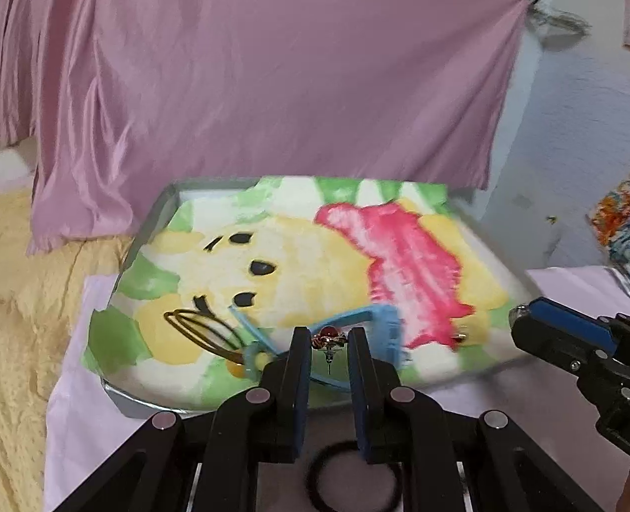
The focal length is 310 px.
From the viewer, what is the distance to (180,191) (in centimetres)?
31.3

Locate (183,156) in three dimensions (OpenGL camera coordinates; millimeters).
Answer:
(-360, 269, -754)

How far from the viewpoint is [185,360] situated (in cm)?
17.7

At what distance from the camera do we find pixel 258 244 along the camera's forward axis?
0.287 metres

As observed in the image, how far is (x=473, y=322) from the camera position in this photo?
0.796 feet

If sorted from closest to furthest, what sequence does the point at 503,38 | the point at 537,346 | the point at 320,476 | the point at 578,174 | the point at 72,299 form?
the point at 537,346 < the point at 320,476 < the point at 72,299 < the point at 503,38 < the point at 578,174

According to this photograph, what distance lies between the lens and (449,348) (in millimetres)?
217

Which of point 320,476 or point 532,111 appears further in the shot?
point 532,111

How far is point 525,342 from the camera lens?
0.387 ft

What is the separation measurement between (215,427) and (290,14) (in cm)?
92.4

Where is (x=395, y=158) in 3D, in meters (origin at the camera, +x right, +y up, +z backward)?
(0.265, 0.326, -0.963)

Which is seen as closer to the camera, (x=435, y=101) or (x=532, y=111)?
(x=435, y=101)

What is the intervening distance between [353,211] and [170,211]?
0.202 meters

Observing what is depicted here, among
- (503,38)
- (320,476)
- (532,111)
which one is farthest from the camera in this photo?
(532,111)

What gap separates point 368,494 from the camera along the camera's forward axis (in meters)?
0.130

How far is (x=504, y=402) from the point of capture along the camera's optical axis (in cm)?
18.3

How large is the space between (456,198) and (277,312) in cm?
130.7

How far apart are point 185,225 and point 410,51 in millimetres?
889

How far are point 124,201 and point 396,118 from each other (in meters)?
0.825

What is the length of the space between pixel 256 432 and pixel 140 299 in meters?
0.168

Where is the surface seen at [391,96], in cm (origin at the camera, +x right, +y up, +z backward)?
(23.8, 50.6, -85.7)

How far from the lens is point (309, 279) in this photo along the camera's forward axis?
26.0 centimetres

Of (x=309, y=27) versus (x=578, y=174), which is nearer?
(x=309, y=27)
